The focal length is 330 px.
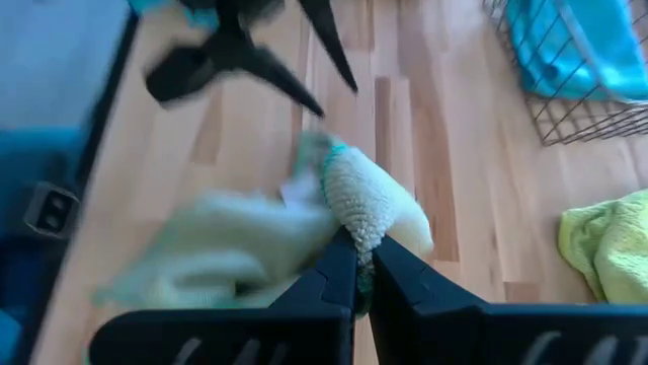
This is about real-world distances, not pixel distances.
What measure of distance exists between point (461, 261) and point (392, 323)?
308 mm

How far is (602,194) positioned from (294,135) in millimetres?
366

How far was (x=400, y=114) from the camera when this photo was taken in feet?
1.32

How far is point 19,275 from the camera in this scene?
12.65 inches

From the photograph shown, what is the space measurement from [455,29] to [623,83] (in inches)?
8.58

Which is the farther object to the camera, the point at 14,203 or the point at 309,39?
the point at 309,39

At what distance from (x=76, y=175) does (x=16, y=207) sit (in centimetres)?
6.4

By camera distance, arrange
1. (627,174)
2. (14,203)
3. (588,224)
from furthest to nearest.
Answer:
(627,174) → (588,224) → (14,203)

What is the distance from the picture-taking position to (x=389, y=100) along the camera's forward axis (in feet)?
1.34

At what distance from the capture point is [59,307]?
12.33 inches

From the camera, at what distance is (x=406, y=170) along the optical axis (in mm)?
378

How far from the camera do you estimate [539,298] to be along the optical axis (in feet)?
1.09

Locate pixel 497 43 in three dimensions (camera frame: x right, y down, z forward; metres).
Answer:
(0.235, -0.195, 0.449)

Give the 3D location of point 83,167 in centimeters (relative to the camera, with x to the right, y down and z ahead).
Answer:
(-27.4, -1.8, 36.3)

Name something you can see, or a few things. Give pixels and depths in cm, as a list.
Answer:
- sage towel (356, 207): 10.0 cm

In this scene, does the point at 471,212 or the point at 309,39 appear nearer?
the point at 471,212

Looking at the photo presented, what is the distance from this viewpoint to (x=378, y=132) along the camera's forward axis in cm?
39.4

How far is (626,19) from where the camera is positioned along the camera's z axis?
1.432ft
